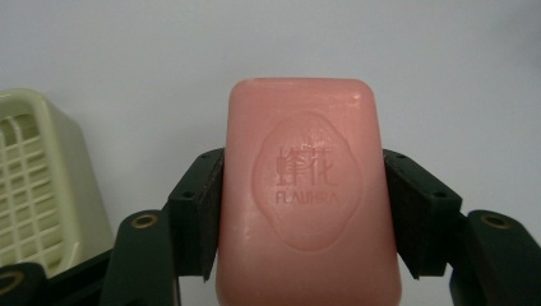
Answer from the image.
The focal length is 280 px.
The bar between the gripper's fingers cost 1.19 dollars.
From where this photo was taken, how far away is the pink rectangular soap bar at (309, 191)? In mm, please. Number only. 79
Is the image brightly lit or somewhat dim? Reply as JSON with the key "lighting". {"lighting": "somewhat dim"}
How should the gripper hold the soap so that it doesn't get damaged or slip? Grip it evenly on both sides with gentle but steady pressure, and keep it dry so it doesn't slip.
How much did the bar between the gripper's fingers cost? It cost 1.19 dollars.
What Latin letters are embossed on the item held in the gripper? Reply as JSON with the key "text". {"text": "FLAUHRA"}
